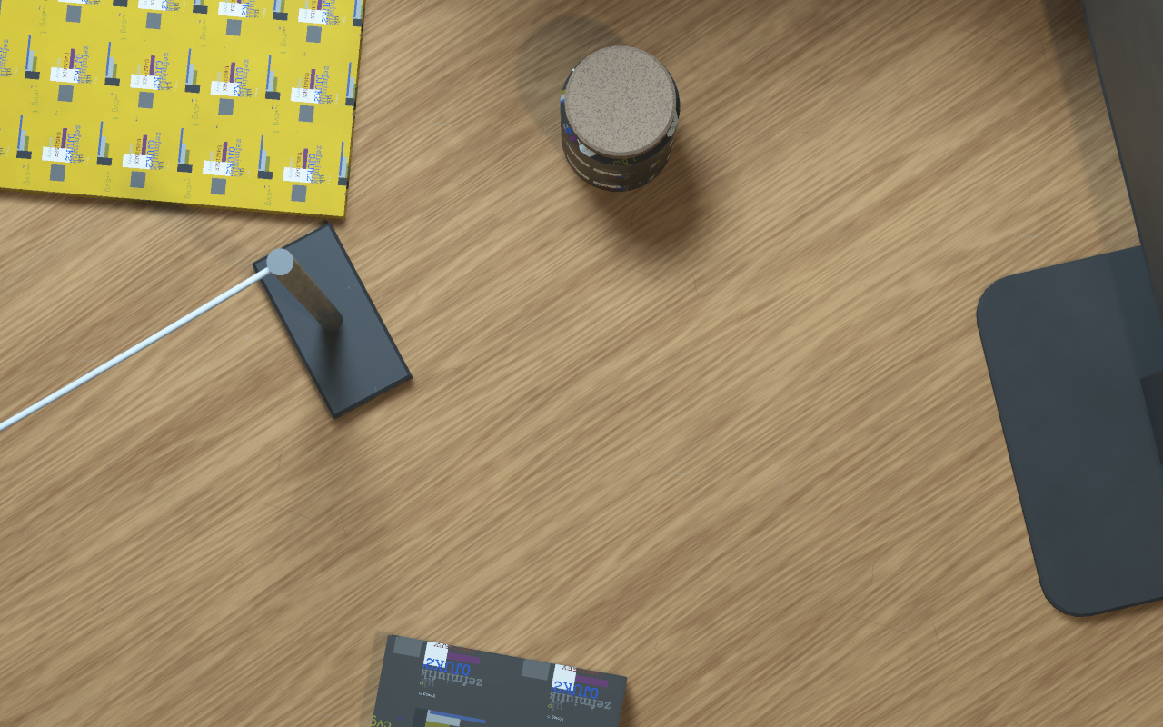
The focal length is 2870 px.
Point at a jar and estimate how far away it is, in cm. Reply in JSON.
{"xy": [619, 118], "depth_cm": 169.4}
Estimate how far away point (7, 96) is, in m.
1.819
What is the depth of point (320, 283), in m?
1.809
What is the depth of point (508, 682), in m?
1.771
